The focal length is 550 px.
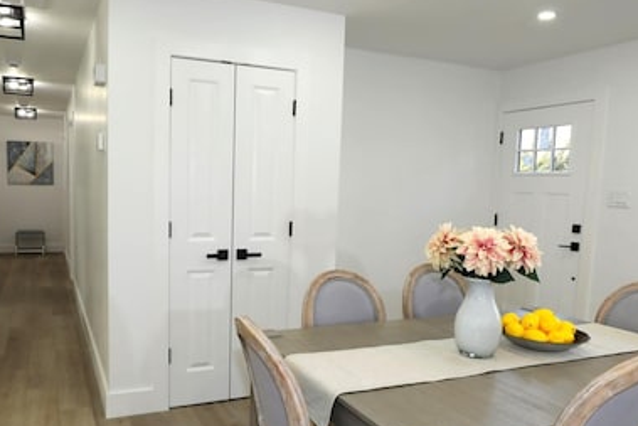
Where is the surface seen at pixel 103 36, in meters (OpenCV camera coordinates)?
(-1.24, -1.01, 3.16)

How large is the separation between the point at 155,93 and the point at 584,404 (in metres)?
2.57

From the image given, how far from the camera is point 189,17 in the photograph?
3.14 meters

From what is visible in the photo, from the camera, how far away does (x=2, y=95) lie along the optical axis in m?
7.08

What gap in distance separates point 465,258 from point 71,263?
6.20 metres

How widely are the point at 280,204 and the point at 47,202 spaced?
292 inches

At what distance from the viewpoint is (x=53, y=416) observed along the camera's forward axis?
300 centimetres

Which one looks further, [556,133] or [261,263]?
[556,133]

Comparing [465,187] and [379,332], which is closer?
[379,332]

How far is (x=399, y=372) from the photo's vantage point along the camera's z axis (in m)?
1.83

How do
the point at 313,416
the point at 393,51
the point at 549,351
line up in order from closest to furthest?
the point at 313,416, the point at 549,351, the point at 393,51

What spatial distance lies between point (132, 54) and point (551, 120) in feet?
11.1

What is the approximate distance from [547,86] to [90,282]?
406cm

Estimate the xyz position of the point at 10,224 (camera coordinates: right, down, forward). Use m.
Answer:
(-5.27, 0.20, 9.12)

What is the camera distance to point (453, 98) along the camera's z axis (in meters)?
5.01

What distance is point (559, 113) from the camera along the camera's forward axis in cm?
464

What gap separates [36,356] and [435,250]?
3363 millimetres

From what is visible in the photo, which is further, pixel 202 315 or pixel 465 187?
pixel 465 187

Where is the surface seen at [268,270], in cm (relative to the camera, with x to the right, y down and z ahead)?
(-32, 36, 346)

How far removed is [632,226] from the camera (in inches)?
162

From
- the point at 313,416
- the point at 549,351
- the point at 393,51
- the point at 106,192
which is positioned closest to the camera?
the point at 313,416

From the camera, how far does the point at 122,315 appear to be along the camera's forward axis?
3.06 meters

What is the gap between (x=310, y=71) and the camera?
138 inches
